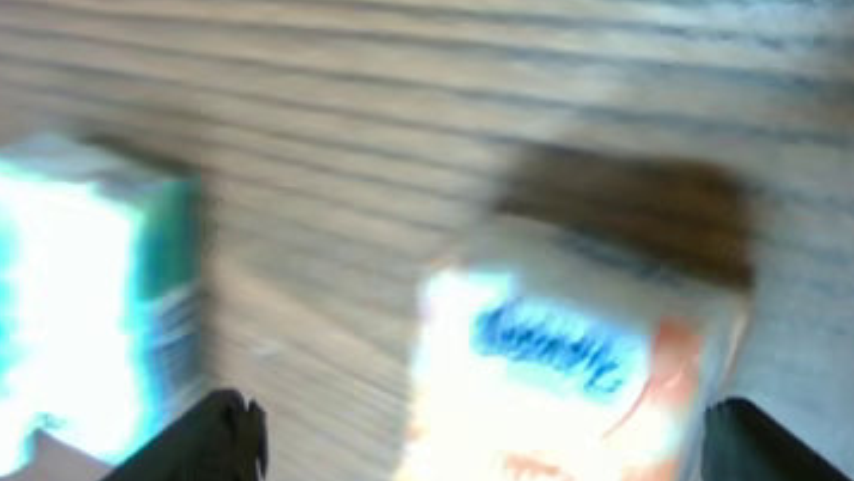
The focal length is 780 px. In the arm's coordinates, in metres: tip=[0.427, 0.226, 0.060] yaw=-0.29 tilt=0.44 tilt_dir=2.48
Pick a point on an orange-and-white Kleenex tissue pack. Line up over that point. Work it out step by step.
Orange-and-white Kleenex tissue pack: pixel (580, 341)
Where the gripper would land: (585, 314)
Error right in the picture: about 0.000 m
Error up in the picture: about -0.004 m
Picture right, in the arm's axes = (cos(yaw), sin(yaw)) = (cos(-0.29), sin(-0.29)) = (0.958, -0.286)
Picture up, in the arm's axes = (-sin(yaw), cos(yaw)) = (0.286, 0.958)
Move = error right * picture right + error up * picture up = 0.000 * (0.958, -0.286) + (-0.004) * (0.286, 0.958) = (-0.001, -0.004) m
Target = tip + move = (0.427, 0.226) + (-0.001, -0.004) = (0.426, 0.222) m
Length of the move = sqrt((-0.001)^2 + (-0.004)^2) = 0.004 m
Lined up before the move (within 0.02 m)? 0.004 < 0.02, so yes
